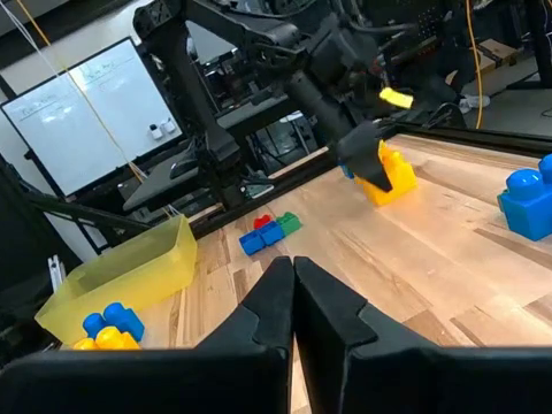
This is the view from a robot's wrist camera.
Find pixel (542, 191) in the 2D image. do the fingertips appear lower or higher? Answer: lower
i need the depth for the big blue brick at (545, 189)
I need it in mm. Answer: 319 mm
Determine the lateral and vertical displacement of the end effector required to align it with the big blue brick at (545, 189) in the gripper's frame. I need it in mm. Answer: 235 mm to the right, 40 mm down
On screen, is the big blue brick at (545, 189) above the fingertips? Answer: yes
